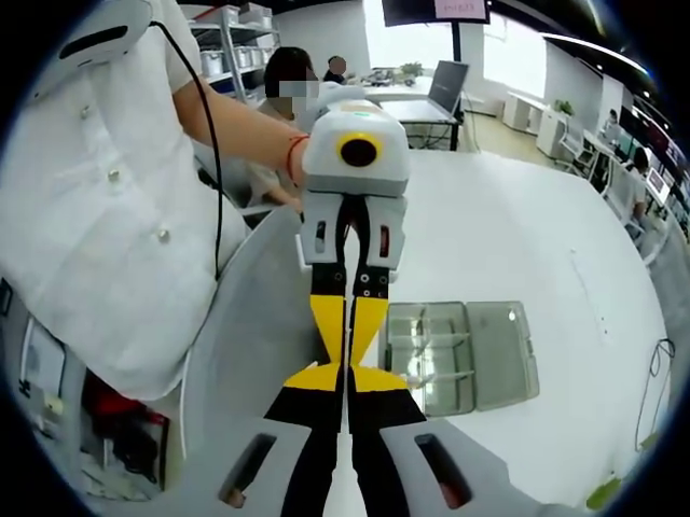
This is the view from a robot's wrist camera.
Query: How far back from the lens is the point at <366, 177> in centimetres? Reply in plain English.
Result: The camera sees the point at <366, 177> at a depth of 15 centimetres.
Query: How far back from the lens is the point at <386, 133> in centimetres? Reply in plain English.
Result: The camera sees the point at <386, 133> at a depth of 12 centimetres.
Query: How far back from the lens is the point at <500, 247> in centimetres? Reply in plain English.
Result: The camera sees the point at <500, 247> at a depth of 41 centimetres.
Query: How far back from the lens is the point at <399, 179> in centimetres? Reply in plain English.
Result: The camera sees the point at <399, 179> at a depth of 15 centimetres.
